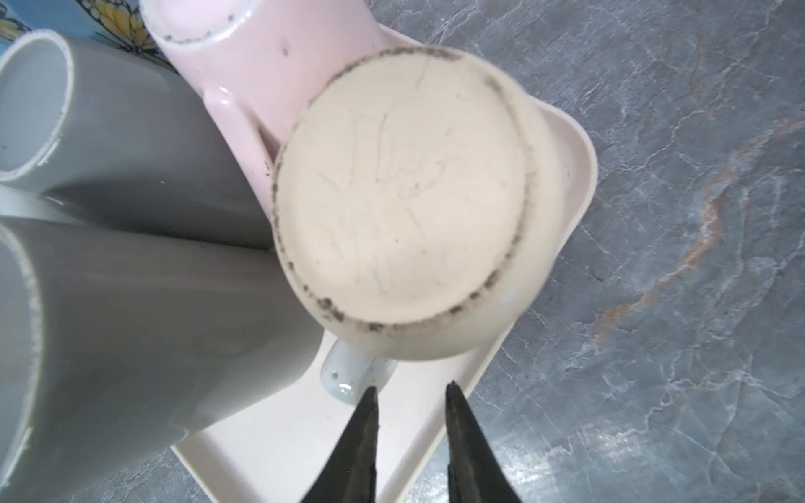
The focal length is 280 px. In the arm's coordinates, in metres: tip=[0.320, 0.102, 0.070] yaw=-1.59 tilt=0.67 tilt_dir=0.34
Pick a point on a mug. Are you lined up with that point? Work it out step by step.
Mug: at (155, 330)
Going straight down, the gripper lands at: (439, 364)
Error right in the picture ≈ -0.073 m
Error up in the picture ≈ 0.024 m
Picture right, in the arm's axes = (cos(yaw), sin(yaw)) = (cos(-1.59), sin(-1.59)) = (-0.019, -1.000)
Picture up, in the arm's axes = (-sin(yaw), cos(yaw)) = (1.000, -0.019)
Move = error right * picture right + error up * picture up = -0.073 * (-0.019, -1.000) + 0.024 * (1.000, -0.019) = (0.025, 0.073) m
Goal = tip + move = (0.320, 0.102) + (0.025, 0.073) = (0.345, 0.175) m
Length of the move = sqrt(0.025^2 + 0.073^2) = 0.077 m
Lined up (within 0.02 m)? 0.077 >= 0.02, so no
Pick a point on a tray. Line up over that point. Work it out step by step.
Tray: at (255, 458)
Going straight down, the gripper lands at: (439, 364)
Error right in the picture ≈ -0.112 m
Error up in the picture ≈ -0.058 m
Picture right, in the arm's axes = (cos(yaw), sin(yaw)) = (cos(-1.59), sin(-1.59)) = (-0.019, -1.000)
Picture up, in the arm's axes = (-sin(yaw), cos(yaw)) = (1.000, -0.019)
Move = error right * picture right + error up * picture up = -0.112 * (-0.019, -1.000) + (-0.058) * (1.000, -0.019) = (-0.056, 0.113) m
Goal = tip + move = (0.320, 0.102) + (-0.056, 0.113) = (0.264, 0.215) m
Length of the move = sqrt((-0.056)^2 + 0.113^2) = 0.126 m
Lined up before moving (within 0.02 m)? 0.126 >= 0.02, so no
